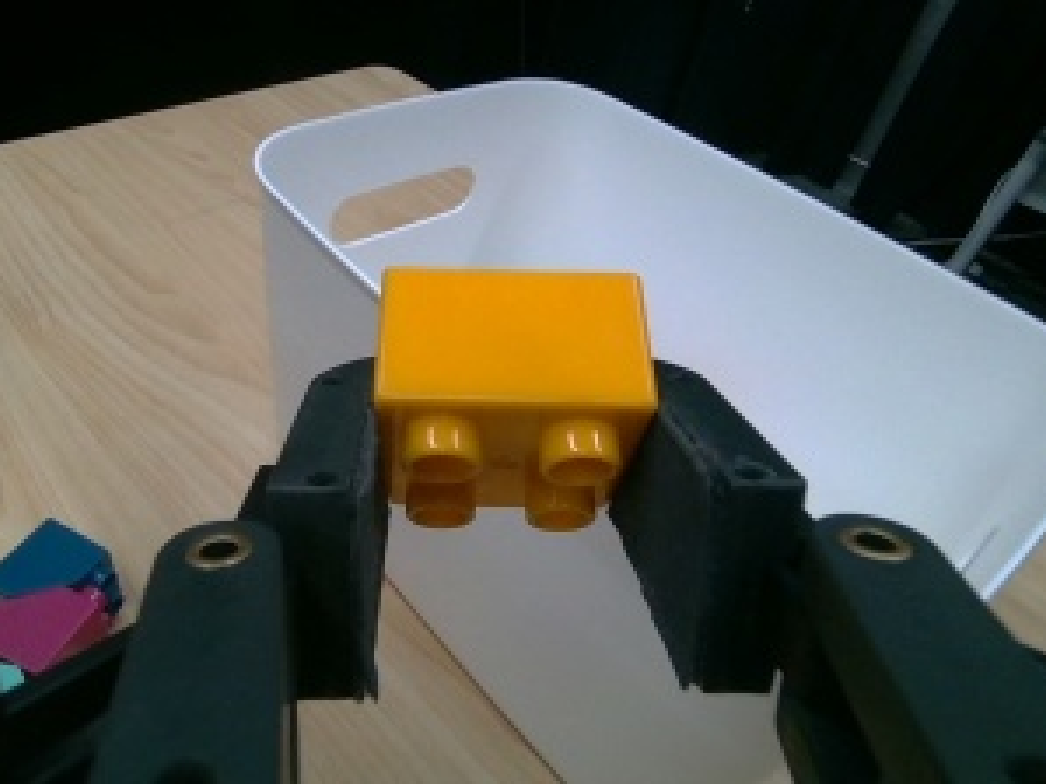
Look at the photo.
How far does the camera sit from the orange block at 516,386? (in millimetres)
Close to 87 millimetres.
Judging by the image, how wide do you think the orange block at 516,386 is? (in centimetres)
Somewhere near 3.2 centimetres.
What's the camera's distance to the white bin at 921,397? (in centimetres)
Roughly 28.3 centimetres from the viewpoint.
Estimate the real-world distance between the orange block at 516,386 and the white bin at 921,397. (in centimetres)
Looks like 26.1 centimetres.
